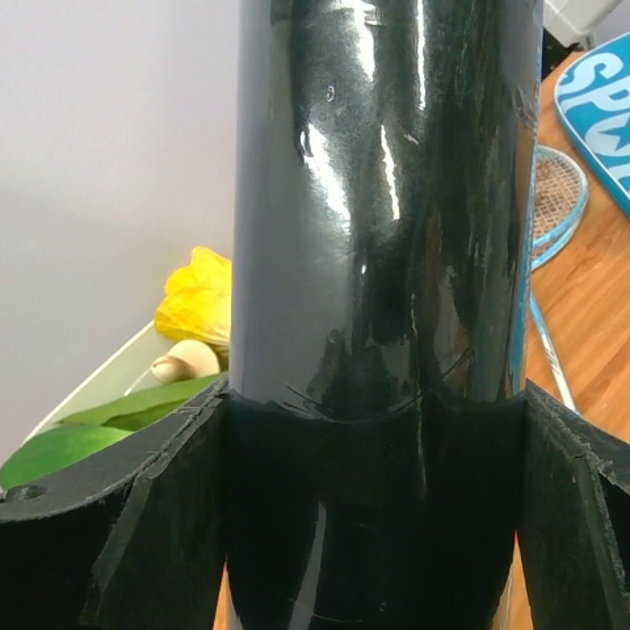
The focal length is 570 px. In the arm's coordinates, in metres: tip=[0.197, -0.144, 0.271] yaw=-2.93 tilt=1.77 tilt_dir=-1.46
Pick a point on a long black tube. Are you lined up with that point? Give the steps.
Long black tube: at (389, 84)
Spot straight below the gripper: (376, 386)
Error right in the picture ≈ 0.037 m
Error up in the picture ≈ -0.010 m, after correcting for the viewing angle (in raw pixels, the point is above the landing spot)
Picture right, in the arm's axes = (cos(yaw), sin(yaw)) = (cos(-2.93), sin(-2.93)) = (-0.978, -0.210)
Picture up, in the arm's axes = (-sin(yaw), cos(yaw)) = (0.210, -0.978)
Move = error right · picture right + error up · picture up = 0.037 · (-0.978, -0.210) + (-0.010) · (0.210, -0.978) = (-0.038, 0.002) m
Goal = tip + move = (0.197, -0.144) + (-0.038, 0.002) = (0.159, -0.142) m
Distance to move = √((-0.038)² + 0.002²) = 0.038 m
Lined up (within 0.02 m)? 0.038 ≥ 0.02, so no
